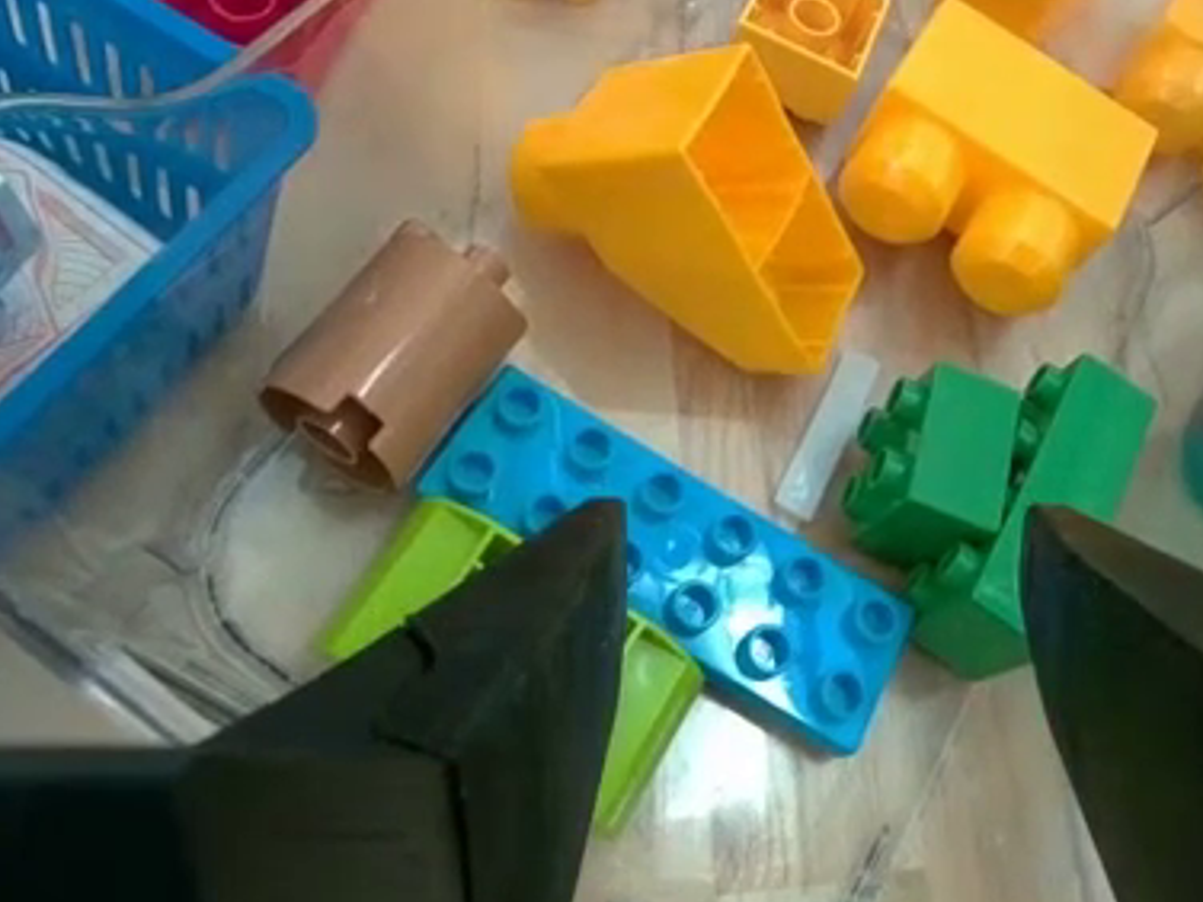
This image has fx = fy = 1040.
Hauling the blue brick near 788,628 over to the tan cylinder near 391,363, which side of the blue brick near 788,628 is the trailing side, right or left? Right
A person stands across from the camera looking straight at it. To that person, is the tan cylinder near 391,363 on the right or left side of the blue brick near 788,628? Right
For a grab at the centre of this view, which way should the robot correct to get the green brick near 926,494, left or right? Right
